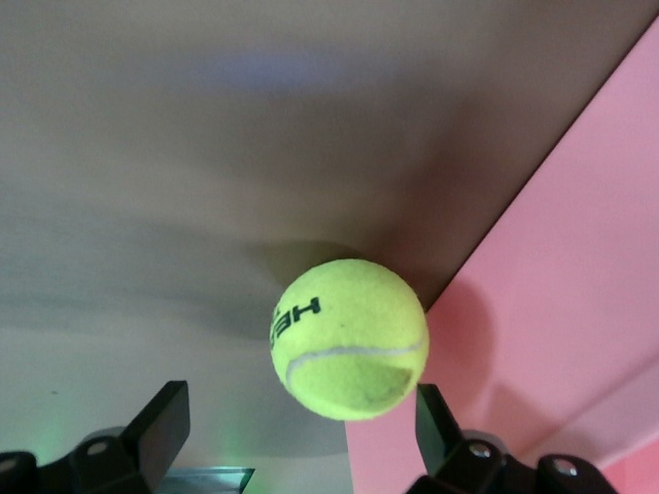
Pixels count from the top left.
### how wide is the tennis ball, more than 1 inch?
Yes.

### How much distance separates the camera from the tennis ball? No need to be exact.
Around 6 inches.

